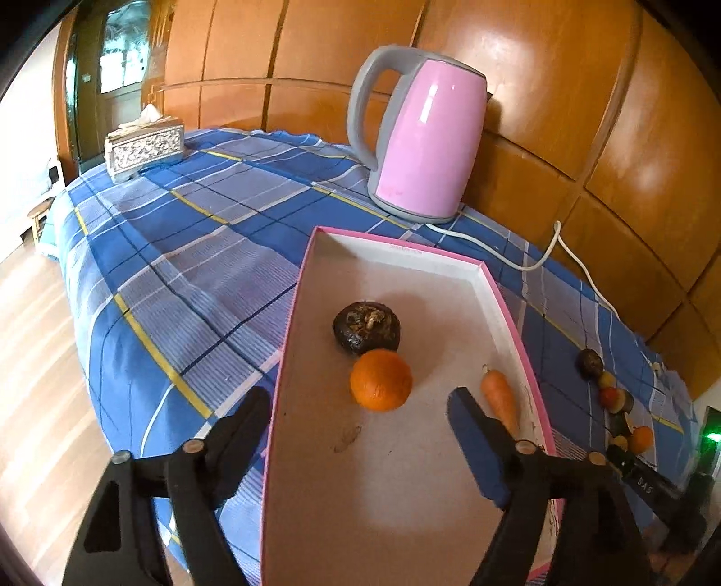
How far apart are the spot at [381, 161] and the spot at [146, 300] in real space, point to point?
=> 13 in
camera to the spot at [155, 135] longer than camera to the spot at [482, 90]?
=> yes
How far away does the spot at [399, 233] sit from the point where this was shot?
=> 13 in
Say which is nearer to the lens: the spot at [381, 161] or the spot at [146, 300].
=> the spot at [146, 300]
Estimate, in the real 3D scene, the distance from the spot at [485, 463] to the spot at [482, 90].
=> 15 in
